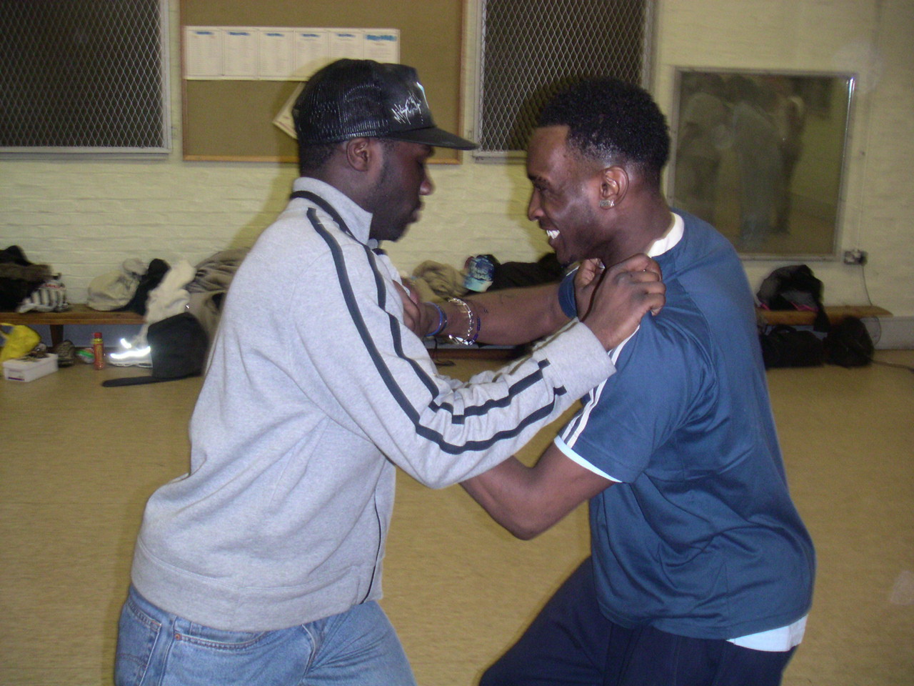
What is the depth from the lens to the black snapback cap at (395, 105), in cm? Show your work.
Edge pixels: (296, 138), (474, 143)
Actual size parallel to the image plane ≈ 25.8 cm
Apparent size = √((474 − 296)² + (143 − 138)²) = 178 px
Focal length ≈ 1060 px
Depth = focal length × actual size ÷ apparent size = 1060 × 25.8 ÷ 178 = 153.6 cm
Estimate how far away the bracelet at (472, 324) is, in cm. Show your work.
Edge pixels: (461, 298), (461, 344)
Actual size parallel to the image plane ≈ 7.0 cm
Apparent size = 344 − 298 = 46 px
Depth = focal length × actual size ÷ apparent size = 1060 × 7.0 ÷ 46 = 161.3 cm
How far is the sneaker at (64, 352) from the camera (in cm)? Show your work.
Edge pixels: (65, 340), (64, 367)
Actual size parallel to the image plane ≈ 14.8 cm
Apparent size = √((65 − 64)² + (367 − 340)²) = 27 px
Depth = focal length × actual size ÷ apparent size = 1060 × 14.8 ÷ 27 = 581.0 cm
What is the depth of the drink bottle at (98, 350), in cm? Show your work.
Edge pixels: (96, 332), (99, 369)
Actual size parallel to the image plane ≈ 20.4 cm
Apparent size = √((99 − 96)² + (369 − 332)²) = 37 px
Depth = focal length × actual size ÷ apparent size = 1060 × 20.4 ÷ 37 = 584.4 cm
